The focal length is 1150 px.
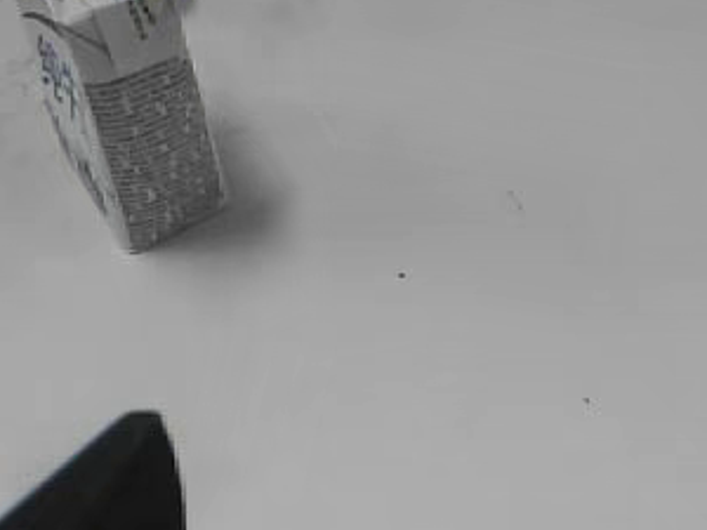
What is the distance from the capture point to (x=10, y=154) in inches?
17.70

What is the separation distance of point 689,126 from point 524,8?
0.304 ft

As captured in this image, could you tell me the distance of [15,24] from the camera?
49.5 centimetres

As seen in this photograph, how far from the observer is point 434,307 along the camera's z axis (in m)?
0.39

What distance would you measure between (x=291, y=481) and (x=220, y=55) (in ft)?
0.64

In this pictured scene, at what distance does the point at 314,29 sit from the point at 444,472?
0.693ft

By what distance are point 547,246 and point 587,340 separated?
0.137 ft

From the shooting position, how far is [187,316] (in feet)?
1.30

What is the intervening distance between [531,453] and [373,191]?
12.1 cm

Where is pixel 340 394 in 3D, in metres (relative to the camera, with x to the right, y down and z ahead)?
(-0.004, 0.041, 0.373)

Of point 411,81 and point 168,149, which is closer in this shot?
point 168,149

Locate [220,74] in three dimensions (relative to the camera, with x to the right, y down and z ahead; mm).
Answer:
(-52, -76, 469)

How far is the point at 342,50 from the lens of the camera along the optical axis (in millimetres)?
473

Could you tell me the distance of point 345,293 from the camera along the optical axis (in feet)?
1.30

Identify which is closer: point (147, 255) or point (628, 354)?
point (628, 354)

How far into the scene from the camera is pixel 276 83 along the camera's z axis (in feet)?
1.52

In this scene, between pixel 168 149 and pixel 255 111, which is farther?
pixel 255 111

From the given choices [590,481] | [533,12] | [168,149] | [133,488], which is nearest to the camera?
[133,488]

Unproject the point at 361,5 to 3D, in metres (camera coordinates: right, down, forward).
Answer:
(0.004, -0.109, 0.489)

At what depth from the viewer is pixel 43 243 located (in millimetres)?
421

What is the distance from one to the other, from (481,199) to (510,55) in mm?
78

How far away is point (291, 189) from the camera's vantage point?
0.43 meters

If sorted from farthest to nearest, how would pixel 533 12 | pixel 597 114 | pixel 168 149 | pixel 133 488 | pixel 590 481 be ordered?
pixel 533 12 → pixel 597 114 → pixel 168 149 → pixel 590 481 → pixel 133 488
